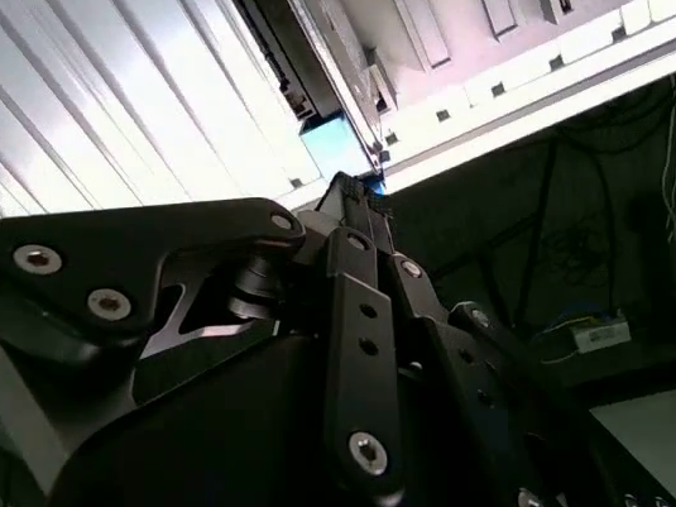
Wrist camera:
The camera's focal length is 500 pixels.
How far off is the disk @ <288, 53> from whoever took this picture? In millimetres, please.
186 mm.
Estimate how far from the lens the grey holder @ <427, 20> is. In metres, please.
0.304 m.
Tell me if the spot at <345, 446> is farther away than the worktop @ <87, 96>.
No.
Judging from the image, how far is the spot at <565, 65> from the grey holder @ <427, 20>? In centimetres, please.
10.1 cm.
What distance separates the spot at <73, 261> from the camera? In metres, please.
0.074 m.
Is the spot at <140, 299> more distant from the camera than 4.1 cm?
Yes.
